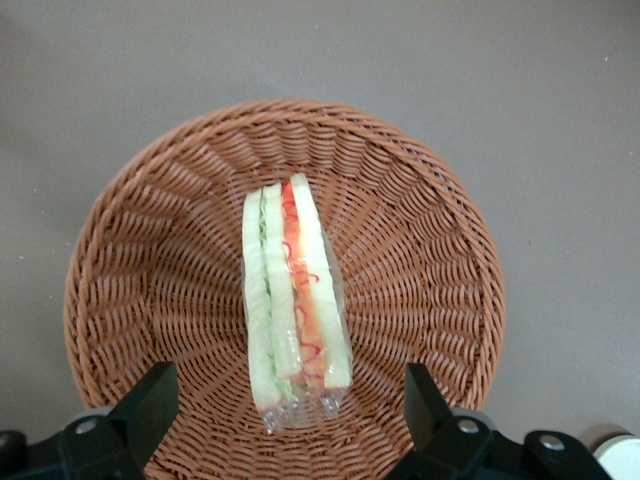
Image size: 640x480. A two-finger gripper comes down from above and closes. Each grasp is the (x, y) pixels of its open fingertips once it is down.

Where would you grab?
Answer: [[231, 321], [366, 334]]

